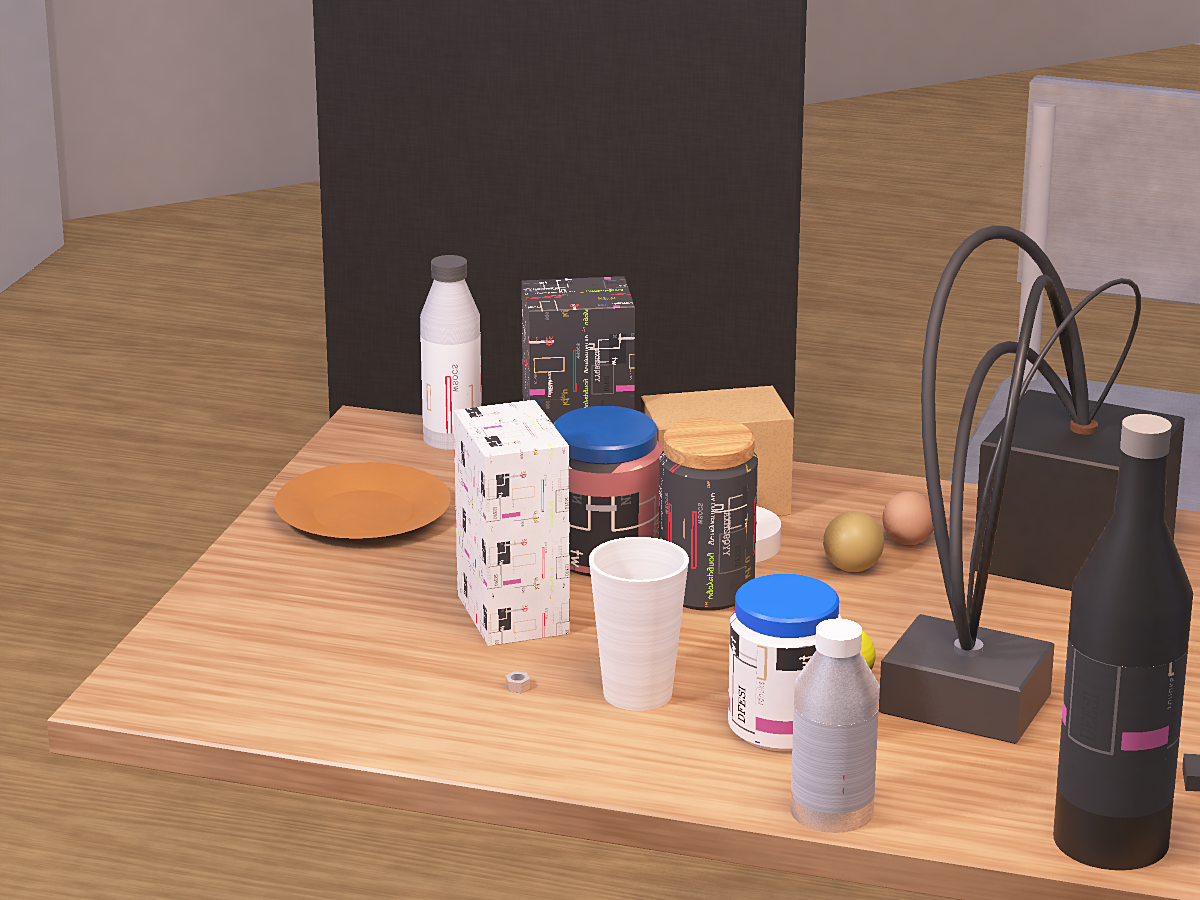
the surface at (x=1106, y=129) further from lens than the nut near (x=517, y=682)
yes
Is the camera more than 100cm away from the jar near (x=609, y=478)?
yes
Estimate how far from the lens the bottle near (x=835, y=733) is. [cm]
192cm
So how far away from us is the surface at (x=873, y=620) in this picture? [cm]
223cm
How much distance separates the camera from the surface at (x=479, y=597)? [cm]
219cm
